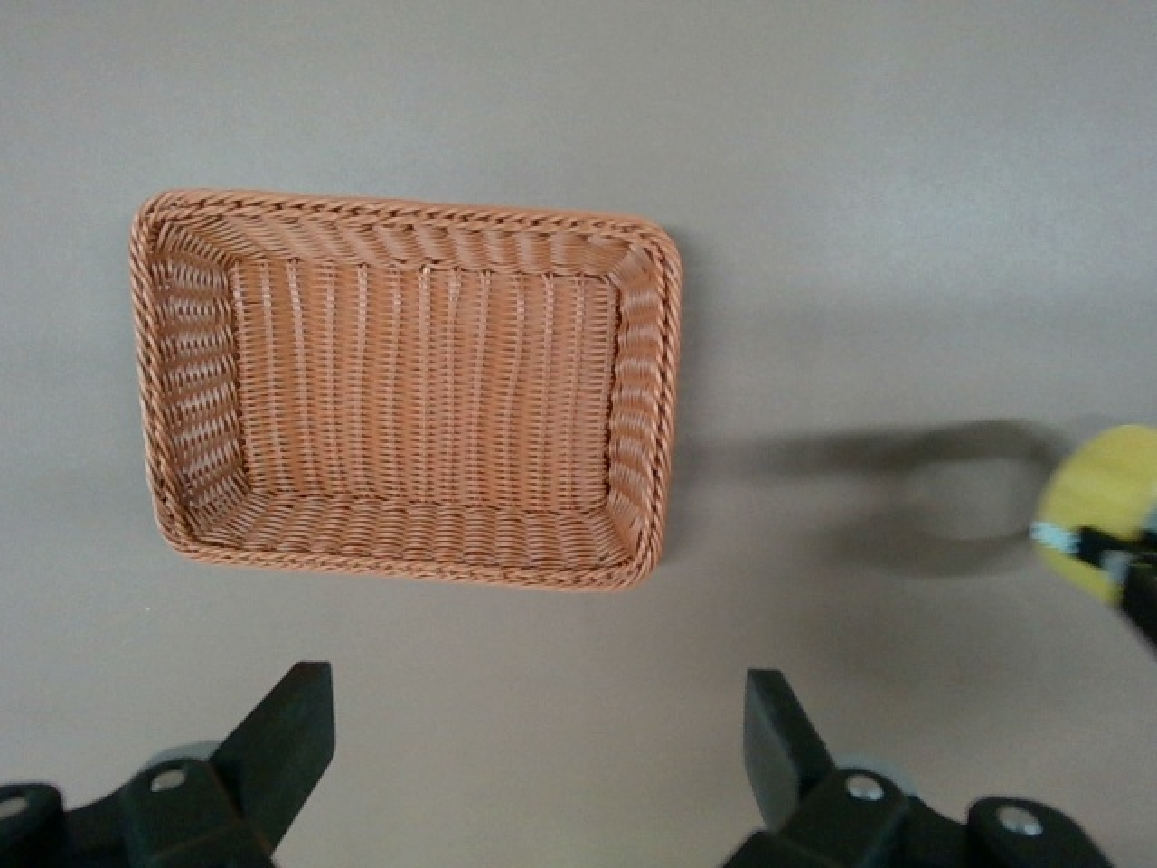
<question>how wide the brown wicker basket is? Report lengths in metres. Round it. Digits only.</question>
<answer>0.25</answer>
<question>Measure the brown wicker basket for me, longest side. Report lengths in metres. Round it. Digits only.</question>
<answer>0.35</answer>
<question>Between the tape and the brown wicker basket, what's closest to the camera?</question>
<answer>tape</answer>
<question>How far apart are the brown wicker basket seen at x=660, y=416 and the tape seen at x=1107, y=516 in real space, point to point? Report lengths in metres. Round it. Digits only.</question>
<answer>0.24</answer>
